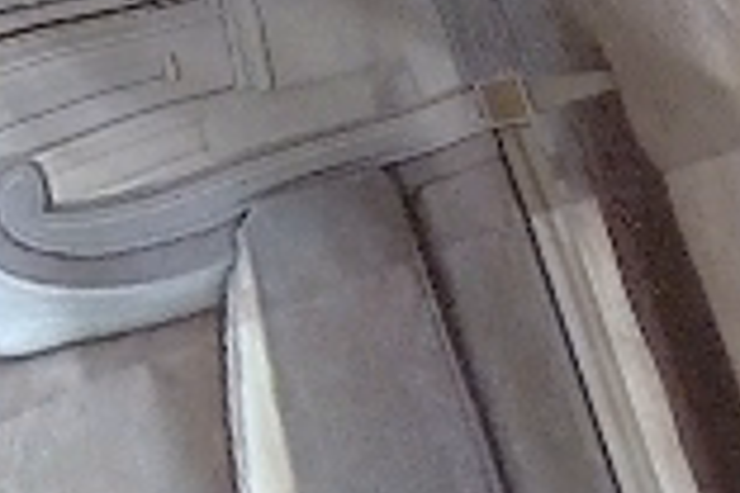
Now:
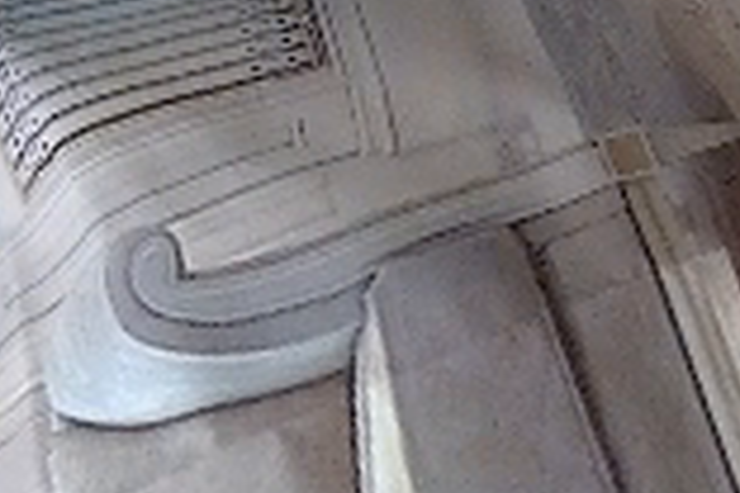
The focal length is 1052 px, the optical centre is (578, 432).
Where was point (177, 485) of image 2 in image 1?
[44, 418]
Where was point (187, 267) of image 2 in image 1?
[54, 199]
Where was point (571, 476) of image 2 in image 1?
[439, 416]
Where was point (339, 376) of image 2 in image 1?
[209, 313]
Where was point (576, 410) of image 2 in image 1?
[445, 352]
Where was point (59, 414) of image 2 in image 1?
out of view
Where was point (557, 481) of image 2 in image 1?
[425, 421]
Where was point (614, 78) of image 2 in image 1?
[494, 23]
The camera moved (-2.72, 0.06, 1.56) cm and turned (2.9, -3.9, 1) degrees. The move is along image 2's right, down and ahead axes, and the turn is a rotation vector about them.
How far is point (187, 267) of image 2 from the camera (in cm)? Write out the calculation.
Same point in image 1: (54, 199)
Lens distortion: small, but non-square pixels can throw off triangulation
Depth by eye ≈ 50.1 cm
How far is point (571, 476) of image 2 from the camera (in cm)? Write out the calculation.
Same point in image 1: (439, 416)
Lens distortion: small
With the camera's turn undone = (439, 416) rotated by (-2.9, 3.9, -1) degrees = (511, 471)
Parallax in x = 511 − 571 = -60 px
Pixels from centre = 511 − 578 = -67 px
Depth = (focal length × move right − pixels from centre × move ahead) ÷ parallax = (1052 × (-2.72) − (-67) × 1.56) ÷ (-60) = (-2861.44 − (-104.52)) ÷ (-60) = -2756.92 ÷ (-60) = 45.9 cm
